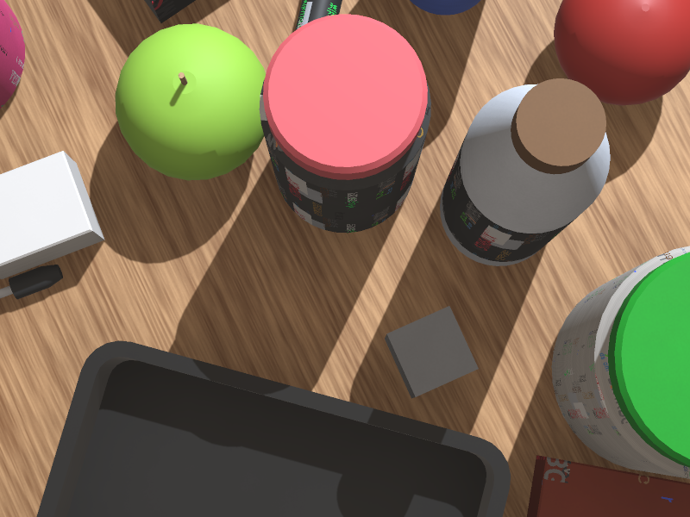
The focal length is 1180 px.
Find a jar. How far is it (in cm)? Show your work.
Position in the image: (345, 121)
Edges: (266, 144), (429, 100)
Span in pixels = sqrt((429 - 266)**2 + (144 - 100)**2) = 169 px
True span ~ 6.4 cm
Distance from the camera = focal length * true span / span in pixels = 1180 * 6.4 / 169 = 44.7 cm
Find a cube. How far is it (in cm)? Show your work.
Position in the image: (430, 351)
Edges: (398, 366), (463, 337)
Span in pixels = sqrt((463 - 398)**2 + (366 - 337)**2) = 71 px
True span ~ 3.1 cm
Distance from the camera = focal length * true span / span in pixels = 1180 * 3.1 / 71 = 51.5 cm
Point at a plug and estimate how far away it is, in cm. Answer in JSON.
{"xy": [32, 281], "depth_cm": 53.4}
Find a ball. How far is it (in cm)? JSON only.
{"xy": [624, 46], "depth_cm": 49.9}
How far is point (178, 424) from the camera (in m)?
0.53
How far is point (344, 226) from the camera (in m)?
0.52
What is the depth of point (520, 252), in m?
0.50
